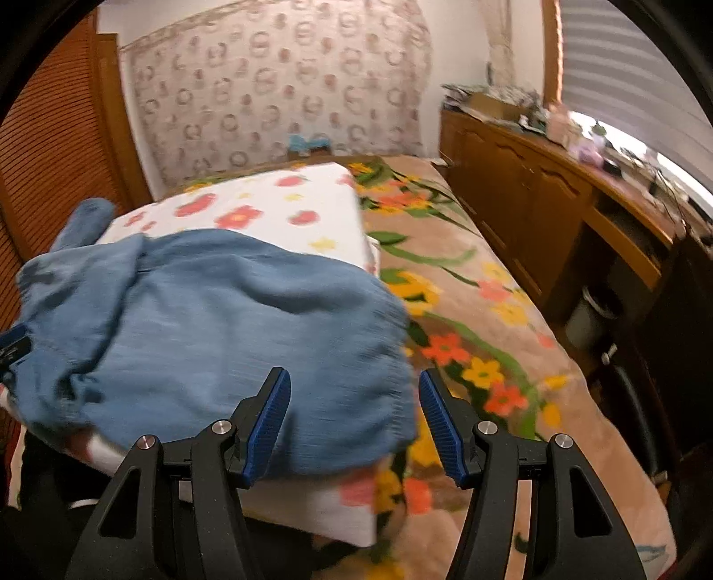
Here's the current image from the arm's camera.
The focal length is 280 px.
From this vantage point, how far off is point (206,129)?
A) 0.72m B) 1.56m
B
What's the distance from my viewpoint to point (536,331)?
A) 0.17m B) 0.29m C) 0.48m
C
What distance is point (326,275) from the camera at?
A) 0.54m B) 0.33m C) 0.90m D) 0.20m
D
What is the depth value of point (379,456)?
A) 0.13m B) 0.08m
A
Is point (186,105) in front of point (141,214), as seen from the camera?
A) Yes B) No
B
In this photo, does point (403,122) lie less than 3m from the point the shot was taken from?
A) Yes B) No
A
